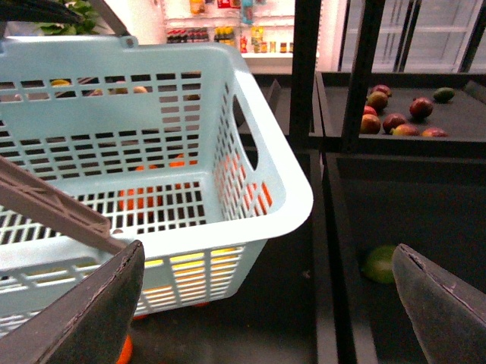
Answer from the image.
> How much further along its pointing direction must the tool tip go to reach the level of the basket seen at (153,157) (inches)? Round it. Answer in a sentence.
The fingertips would draw even with the basket seen at (153,157) after a forward move of 13 in.
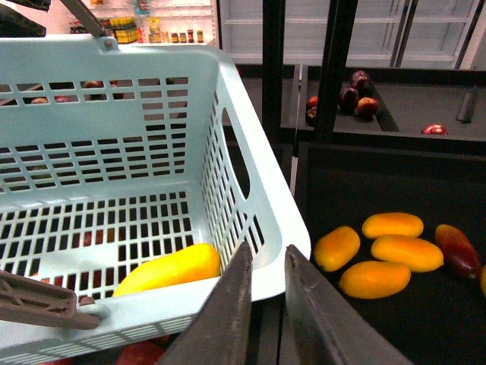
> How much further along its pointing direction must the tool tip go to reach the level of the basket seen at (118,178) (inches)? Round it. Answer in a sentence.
The fingertips would draw even with the basket seen at (118,178) after a forward move of 11 in.
